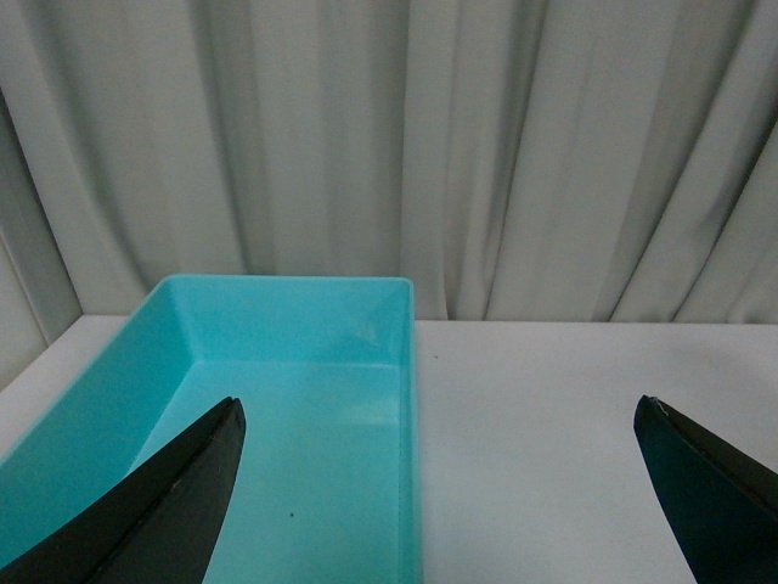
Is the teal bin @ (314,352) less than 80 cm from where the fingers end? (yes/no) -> Yes.
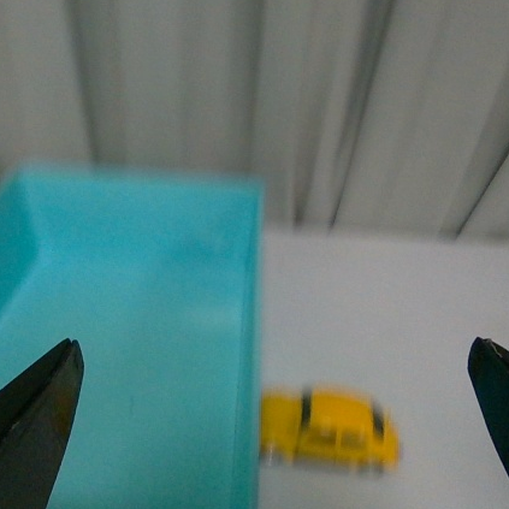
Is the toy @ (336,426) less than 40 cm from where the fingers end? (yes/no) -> Yes.
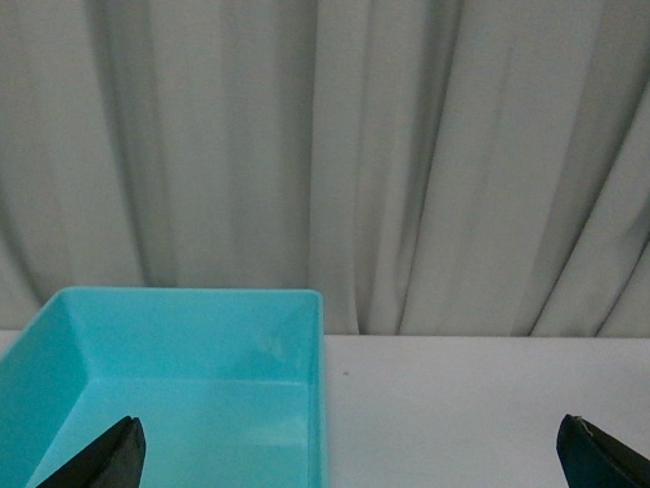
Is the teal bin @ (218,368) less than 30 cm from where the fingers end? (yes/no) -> No.
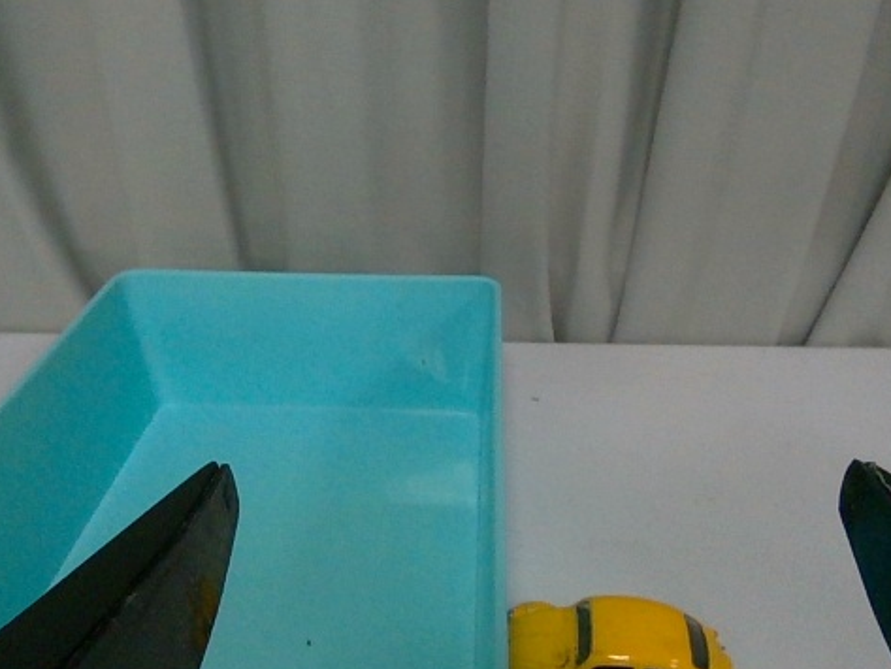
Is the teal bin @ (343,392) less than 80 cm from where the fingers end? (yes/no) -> Yes.
